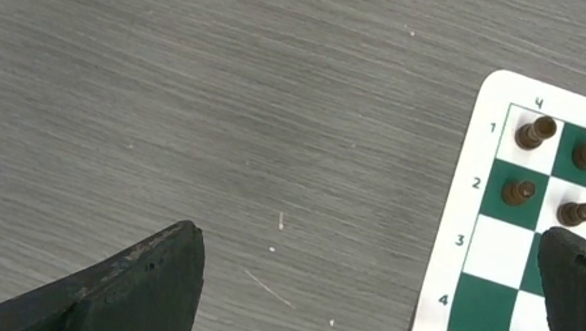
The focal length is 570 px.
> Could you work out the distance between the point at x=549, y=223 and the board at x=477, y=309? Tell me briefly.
Just about 0.070 m.
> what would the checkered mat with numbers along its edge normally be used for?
playing chess
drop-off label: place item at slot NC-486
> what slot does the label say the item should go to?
NC-486
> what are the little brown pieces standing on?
the green and white checkered board
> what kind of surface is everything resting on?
a grey wood-grain surface
